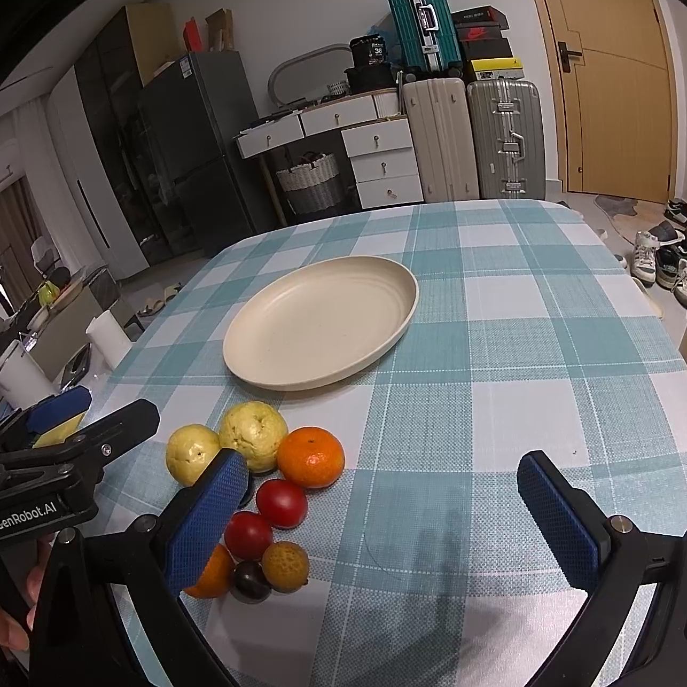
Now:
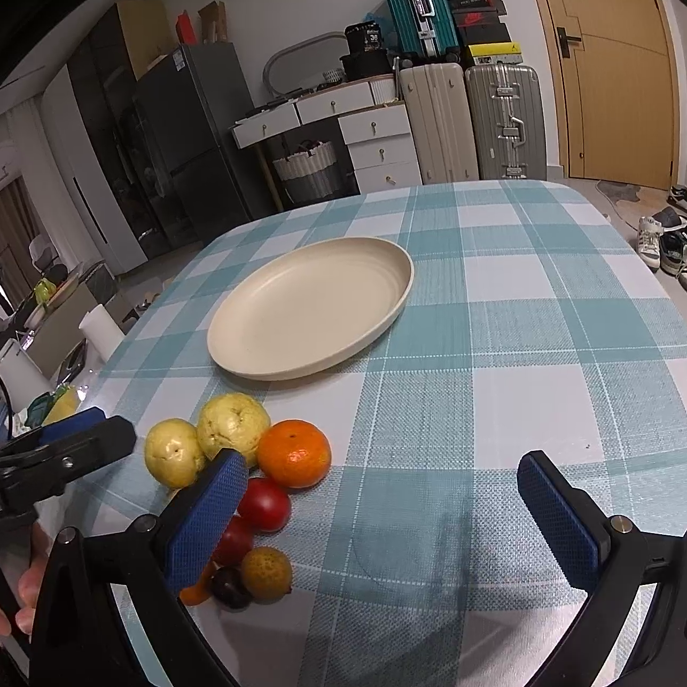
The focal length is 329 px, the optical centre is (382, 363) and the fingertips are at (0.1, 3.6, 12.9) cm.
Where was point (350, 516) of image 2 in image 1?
[361, 514]
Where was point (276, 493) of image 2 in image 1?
[295, 493]
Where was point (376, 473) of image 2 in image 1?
[385, 475]
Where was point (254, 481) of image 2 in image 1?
[273, 482]
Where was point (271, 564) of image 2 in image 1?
[291, 556]
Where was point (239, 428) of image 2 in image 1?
[260, 434]
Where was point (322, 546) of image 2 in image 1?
[336, 541]
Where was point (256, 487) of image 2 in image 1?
[276, 487]
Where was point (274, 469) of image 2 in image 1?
[294, 471]
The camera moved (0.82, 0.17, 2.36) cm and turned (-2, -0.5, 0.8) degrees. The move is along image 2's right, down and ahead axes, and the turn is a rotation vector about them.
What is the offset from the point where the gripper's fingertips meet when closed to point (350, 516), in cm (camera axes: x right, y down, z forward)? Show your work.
In image 1: (361, 514)
Lens distortion: too large to triangulate
Depth by eye ~ 17.2 cm
Right of the camera ~ -1.9 cm
Down from the camera ~ 8.7 cm
From the fingertips = (right, down, depth) - fingertips = (-1.9, 8.7, 17.2) - (0.1, 3.6, 12.9) = (-2.0, 5.1, 4.3) cm
Between the fingers? no
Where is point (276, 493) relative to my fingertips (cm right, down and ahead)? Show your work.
In image 1: (295, 493)
Lens distortion: too large to triangulate
Depth by eye ~ 17.0 cm
Right of the camera ~ -6.0 cm
Down from the camera ~ 7.4 cm
From the fingertips = (right, down, depth) - fingertips = (-6.0, 7.4, 17.0) - (0.1, 3.6, 12.9) = (-6.1, 3.8, 4.1) cm
Between the fingers? no
